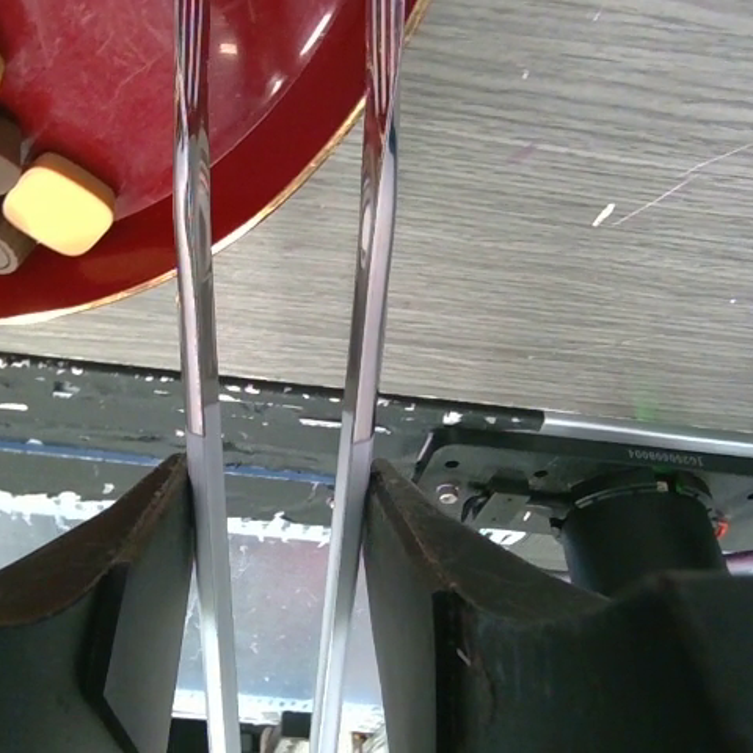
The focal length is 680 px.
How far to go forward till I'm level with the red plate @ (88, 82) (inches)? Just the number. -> 3.5
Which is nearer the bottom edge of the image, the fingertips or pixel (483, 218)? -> the fingertips
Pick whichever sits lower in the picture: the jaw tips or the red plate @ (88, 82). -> the jaw tips
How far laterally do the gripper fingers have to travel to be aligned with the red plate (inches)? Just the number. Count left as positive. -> 1.9
